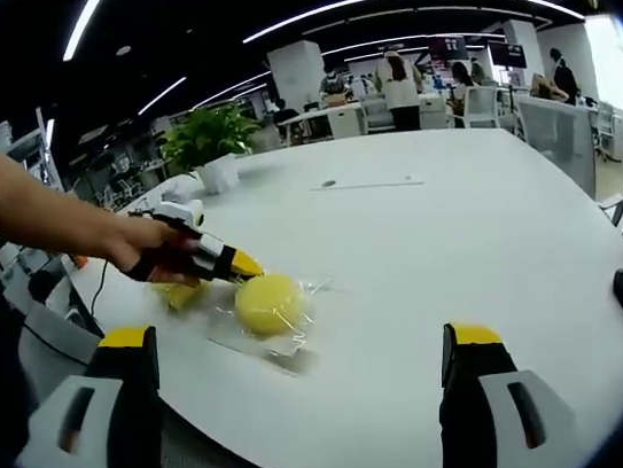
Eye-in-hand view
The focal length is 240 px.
Comparing how far the point at (394, 201) and the point at (247, 320) are from the camera, the farther is the point at (394, 201).
From the camera's viewpoint, the farther of the point at (344, 299) and the point at (169, 148) is the point at (169, 148).
Measured from the camera, the farther of the point at (426, 194) and the point at (294, 320) is the point at (426, 194).
The point at (172, 351) sits 10.8 in from the camera.
In the real scene, the point at (169, 148) and the point at (394, 201) are separated by 30.7 in, point to point.
